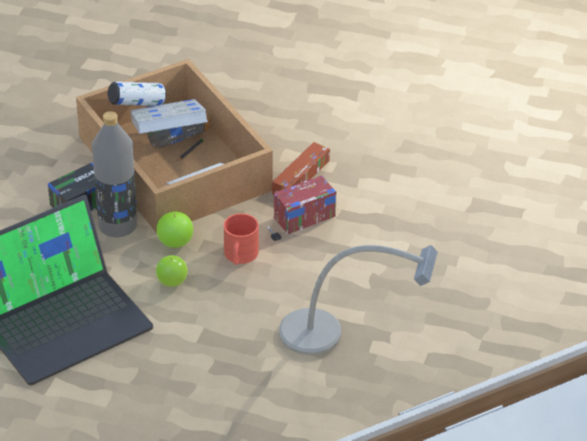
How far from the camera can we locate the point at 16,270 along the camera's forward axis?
3815 mm

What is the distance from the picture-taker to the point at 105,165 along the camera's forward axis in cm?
389.9

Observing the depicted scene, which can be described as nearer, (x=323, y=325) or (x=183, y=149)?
(x=323, y=325)

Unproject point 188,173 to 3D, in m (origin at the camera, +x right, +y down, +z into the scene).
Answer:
(-0.244, -0.110, 4.198)

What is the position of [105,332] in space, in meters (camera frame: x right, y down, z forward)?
(-0.395, 0.235, 3.796)

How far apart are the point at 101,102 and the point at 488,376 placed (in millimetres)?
1167

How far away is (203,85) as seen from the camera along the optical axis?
427.7cm

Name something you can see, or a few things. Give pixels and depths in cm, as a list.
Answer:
- laptop [60, 294]: 387.7 cm

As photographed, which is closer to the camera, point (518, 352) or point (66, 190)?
point (518, 352)

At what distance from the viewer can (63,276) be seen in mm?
3879

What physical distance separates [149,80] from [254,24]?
46.4 cm

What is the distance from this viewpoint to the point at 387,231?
4.061 m

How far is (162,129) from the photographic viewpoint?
404.4 centimetres

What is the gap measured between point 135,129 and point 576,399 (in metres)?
1.659

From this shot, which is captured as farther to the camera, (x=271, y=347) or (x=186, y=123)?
(x=186, y=123)

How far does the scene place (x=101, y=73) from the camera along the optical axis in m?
4.483

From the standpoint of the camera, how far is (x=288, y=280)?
393.7cm

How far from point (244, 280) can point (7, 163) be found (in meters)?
0.682
